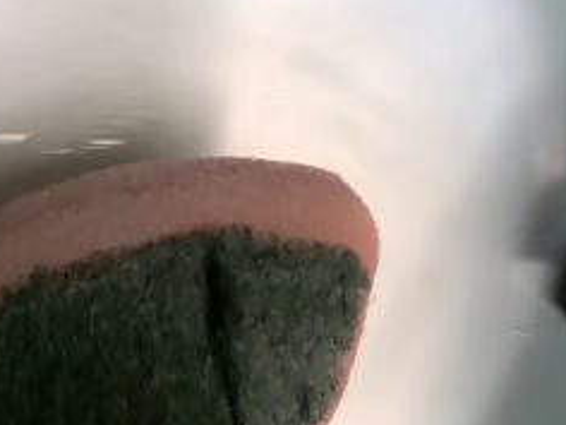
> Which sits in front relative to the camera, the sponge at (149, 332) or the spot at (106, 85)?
the sponge at (149, 332)
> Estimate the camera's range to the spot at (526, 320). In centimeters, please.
about 17.9 cm
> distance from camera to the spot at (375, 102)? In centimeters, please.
about 13.3 cm
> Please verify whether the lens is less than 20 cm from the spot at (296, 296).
yes
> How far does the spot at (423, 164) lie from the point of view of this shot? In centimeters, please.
about 14.4 cm
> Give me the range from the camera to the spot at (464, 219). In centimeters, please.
about 15.6 cm
